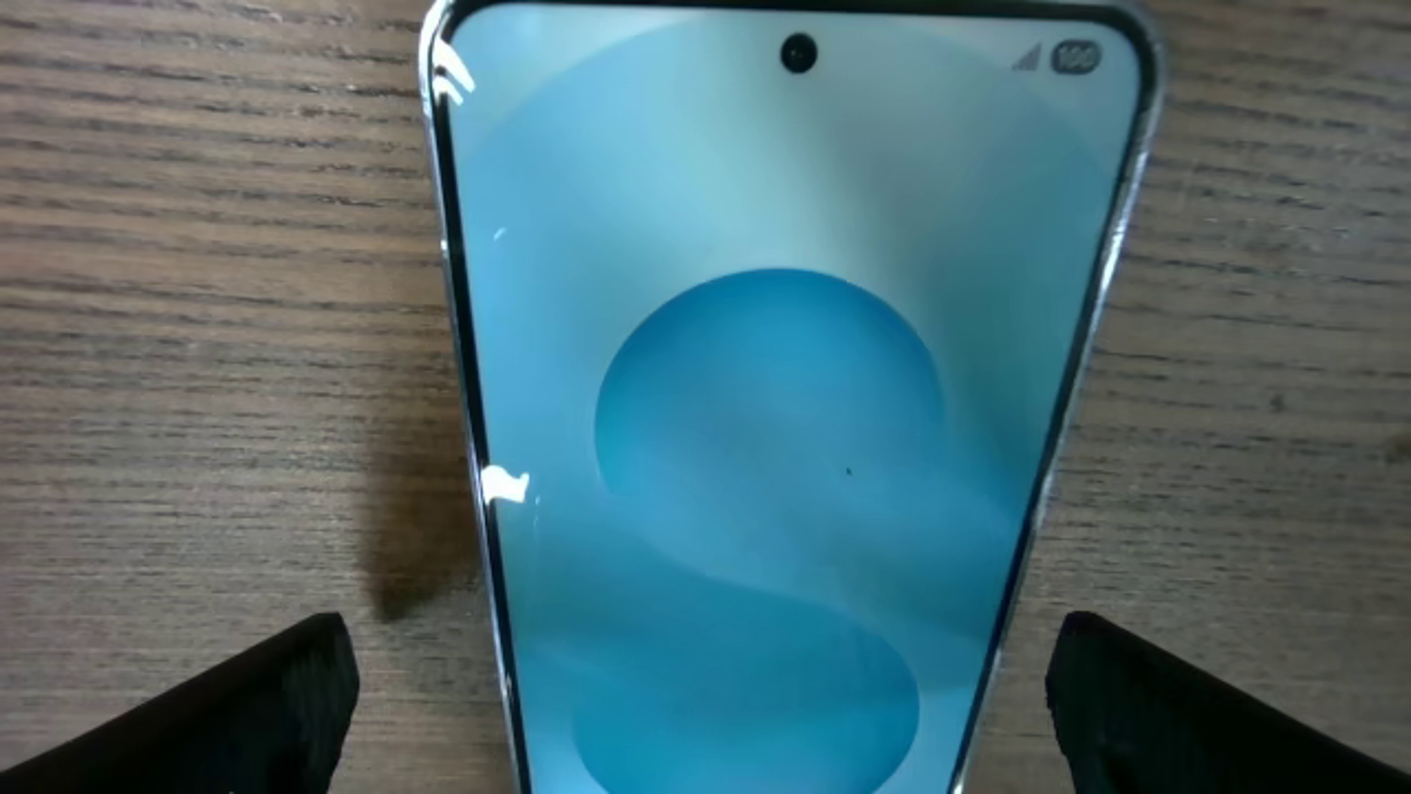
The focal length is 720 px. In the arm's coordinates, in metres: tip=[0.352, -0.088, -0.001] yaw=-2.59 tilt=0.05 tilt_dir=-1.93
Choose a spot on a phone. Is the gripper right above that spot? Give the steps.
Phone: pixel (785, 199)
Where the gripper would land: (699, 625)
Error right in the picture ≈ 0.009 m
Error up in the picture ≈ 0.058 m
Picture right, in the arm's axes = (cos(yaw), sin(yaw)) = (cos(-2.59), sin(-2.59)) = (-0.852, -0.524)
Picture up, in the arm's axes = (-sin(yaw), cos(yaw)) = (0.524, -0.852)
Move = error right × picture right + error up × picture up = 0.009 × (-0.852, -0.524) + 0.058 × (0.524, -0.852) = (0.023, -0.054) m
Goal = tip + move = (0.352, -0.088) + (0.023, -0.054) = (0.375, -0.142) m
Length of the move = √(0.023² + (-0.054)²) = 0.059 m
Lined up (within 0.02 m)? 0.059 ≥ 0.02, so no
